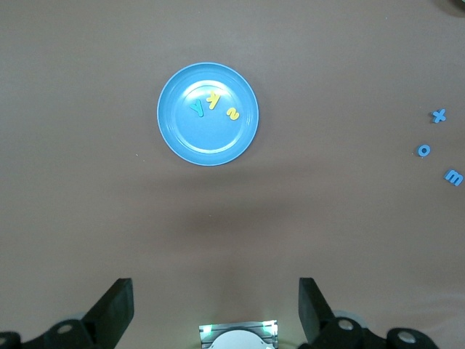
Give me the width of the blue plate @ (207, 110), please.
196 mm.
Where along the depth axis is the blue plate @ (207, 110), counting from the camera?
561 mm.
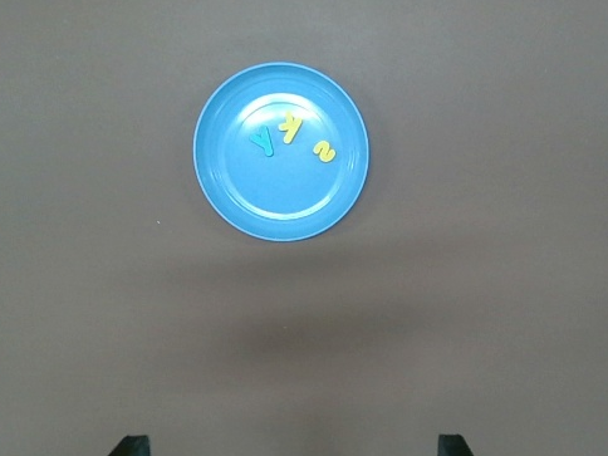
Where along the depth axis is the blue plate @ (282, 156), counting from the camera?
564 mm.
